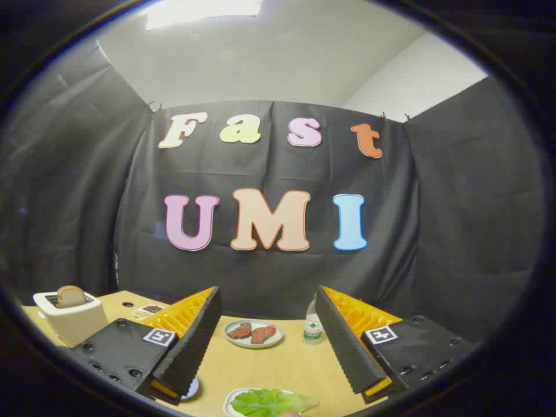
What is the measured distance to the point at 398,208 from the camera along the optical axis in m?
0.85

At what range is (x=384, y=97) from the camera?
1223 millimetres

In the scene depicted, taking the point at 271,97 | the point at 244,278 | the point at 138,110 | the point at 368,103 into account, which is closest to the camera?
the point at 244,278

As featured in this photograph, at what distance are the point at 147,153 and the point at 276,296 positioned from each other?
1.19 meters

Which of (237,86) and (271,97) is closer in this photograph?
(237,86)

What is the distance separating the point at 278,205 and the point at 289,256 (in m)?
0.28

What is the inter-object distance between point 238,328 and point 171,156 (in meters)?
1.05

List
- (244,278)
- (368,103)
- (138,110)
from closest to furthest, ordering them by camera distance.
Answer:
(244,278) → (138,110) → (368,103)

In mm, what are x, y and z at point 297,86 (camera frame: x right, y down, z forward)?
(207, -1456, 1580)

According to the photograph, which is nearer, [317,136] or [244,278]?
[244,278]

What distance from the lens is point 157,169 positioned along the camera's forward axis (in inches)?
36.26

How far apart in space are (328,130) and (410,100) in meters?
0.81

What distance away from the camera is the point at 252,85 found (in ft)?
4.92

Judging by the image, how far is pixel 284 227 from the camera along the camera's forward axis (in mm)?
858

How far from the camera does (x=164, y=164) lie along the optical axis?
932 mm

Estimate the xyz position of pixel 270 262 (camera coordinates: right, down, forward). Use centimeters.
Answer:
(-3.5, 27.8, 81.9)

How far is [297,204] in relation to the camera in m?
0.89

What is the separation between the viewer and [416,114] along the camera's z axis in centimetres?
89.6

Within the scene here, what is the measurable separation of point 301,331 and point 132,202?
1122 millimetres

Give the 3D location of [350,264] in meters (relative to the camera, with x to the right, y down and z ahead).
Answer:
(0.346, 0.300, 0.819)

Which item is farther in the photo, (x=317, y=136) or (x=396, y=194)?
(x=317, y=136)

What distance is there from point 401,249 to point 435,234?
8.66 inches

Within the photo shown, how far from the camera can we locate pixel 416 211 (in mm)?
850
